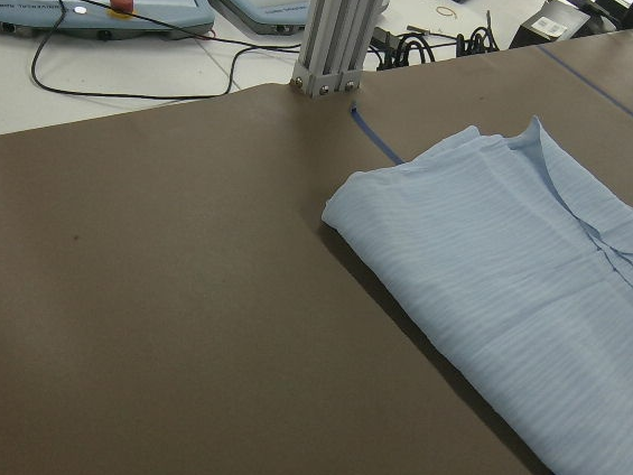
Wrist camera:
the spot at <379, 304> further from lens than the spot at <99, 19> no
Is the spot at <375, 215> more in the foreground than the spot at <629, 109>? yes
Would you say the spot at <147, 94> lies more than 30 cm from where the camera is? yes
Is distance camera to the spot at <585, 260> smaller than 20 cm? no
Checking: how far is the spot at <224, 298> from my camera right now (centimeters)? 33.3
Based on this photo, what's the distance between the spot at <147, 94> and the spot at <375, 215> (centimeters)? 38.8
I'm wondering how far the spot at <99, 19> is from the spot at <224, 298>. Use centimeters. 50.3
